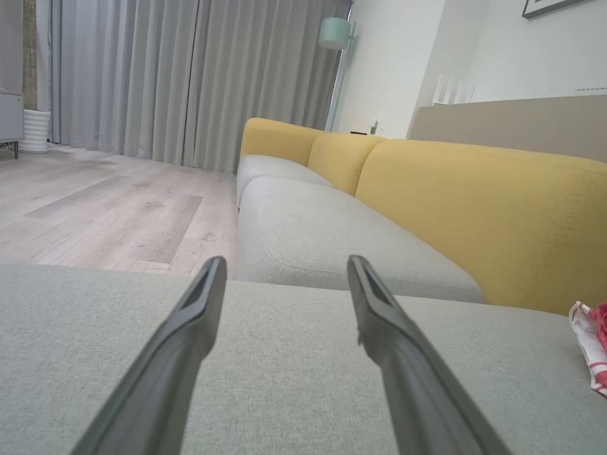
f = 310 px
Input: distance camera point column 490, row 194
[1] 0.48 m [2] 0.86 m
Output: [2]
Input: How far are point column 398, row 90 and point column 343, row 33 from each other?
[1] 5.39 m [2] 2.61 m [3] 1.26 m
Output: [3]
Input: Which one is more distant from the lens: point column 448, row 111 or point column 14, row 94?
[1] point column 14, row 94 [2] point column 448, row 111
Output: [1]
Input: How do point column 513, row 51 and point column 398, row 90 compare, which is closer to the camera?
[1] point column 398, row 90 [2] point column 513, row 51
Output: [2]
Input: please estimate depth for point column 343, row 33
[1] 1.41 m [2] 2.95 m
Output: [2]
